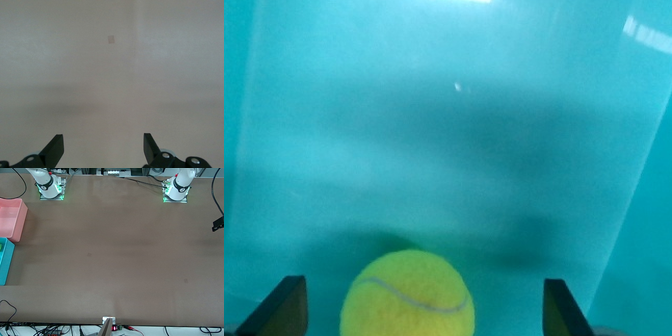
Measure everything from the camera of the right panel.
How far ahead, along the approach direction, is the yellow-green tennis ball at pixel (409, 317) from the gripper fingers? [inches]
Looks like 0.7 in.
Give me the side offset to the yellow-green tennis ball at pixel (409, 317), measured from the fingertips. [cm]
1.0 cm left or so.
